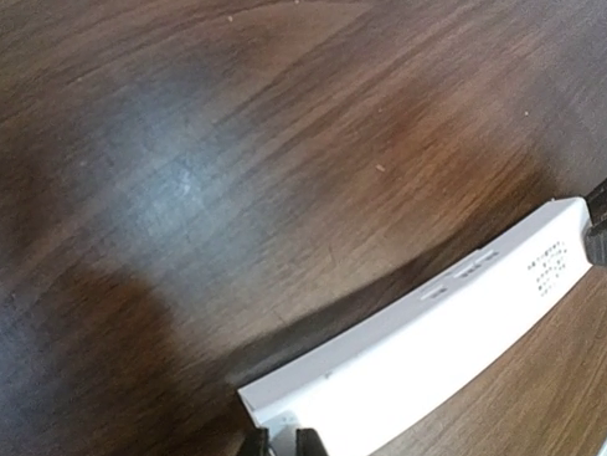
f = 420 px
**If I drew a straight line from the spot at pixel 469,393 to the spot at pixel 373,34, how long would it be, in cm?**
14.2cm

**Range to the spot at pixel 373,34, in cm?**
14.5cm

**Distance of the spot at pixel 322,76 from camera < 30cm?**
yes

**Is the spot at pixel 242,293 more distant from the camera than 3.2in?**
yes

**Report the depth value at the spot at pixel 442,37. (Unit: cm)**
15.9cm

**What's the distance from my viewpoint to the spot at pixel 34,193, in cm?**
9.9cm

